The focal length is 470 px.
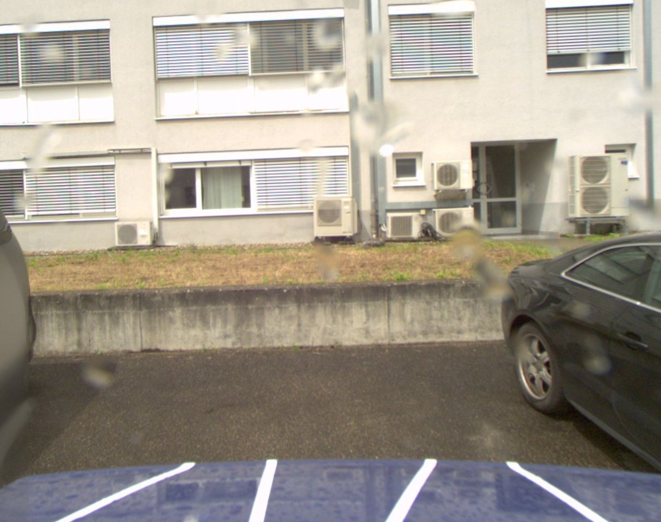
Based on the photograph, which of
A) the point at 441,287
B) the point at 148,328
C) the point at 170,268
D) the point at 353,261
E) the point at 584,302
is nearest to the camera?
the point at 584,302

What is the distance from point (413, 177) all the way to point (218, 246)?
183 inches

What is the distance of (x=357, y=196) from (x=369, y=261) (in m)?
2.09

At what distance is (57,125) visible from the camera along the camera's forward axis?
32.1 feet

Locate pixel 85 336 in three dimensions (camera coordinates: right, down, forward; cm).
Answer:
(-268, 82, 487)

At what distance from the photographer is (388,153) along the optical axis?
10.4 m

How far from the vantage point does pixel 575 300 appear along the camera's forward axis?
3362 mm

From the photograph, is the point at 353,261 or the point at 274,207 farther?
the point at 274,207

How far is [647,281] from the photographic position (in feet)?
9.39

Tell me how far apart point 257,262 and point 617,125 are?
8.39 m

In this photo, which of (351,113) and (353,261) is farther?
(351,113)

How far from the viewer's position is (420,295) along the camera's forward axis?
5577 millimetres

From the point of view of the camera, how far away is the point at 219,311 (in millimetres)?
5004

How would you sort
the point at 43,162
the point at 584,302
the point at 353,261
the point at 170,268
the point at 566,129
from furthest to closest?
the point at 566,129 > the point at 43,162 > the point at 353,261 > the point at 170,268 > the point at 584,302

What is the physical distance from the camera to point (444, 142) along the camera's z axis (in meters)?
10.6

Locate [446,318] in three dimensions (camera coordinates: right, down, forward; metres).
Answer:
(1.18, 0.60, 5.24)

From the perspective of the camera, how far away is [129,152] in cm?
989

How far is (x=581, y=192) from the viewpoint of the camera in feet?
34.0

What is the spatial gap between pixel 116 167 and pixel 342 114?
5.18 metres

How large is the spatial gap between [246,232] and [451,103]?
5329 mm

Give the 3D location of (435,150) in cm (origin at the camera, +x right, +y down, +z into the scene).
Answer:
(222, -244, 1054)

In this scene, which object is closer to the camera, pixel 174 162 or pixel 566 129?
pixel 174 162

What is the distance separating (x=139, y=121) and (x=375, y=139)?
5.23 metres
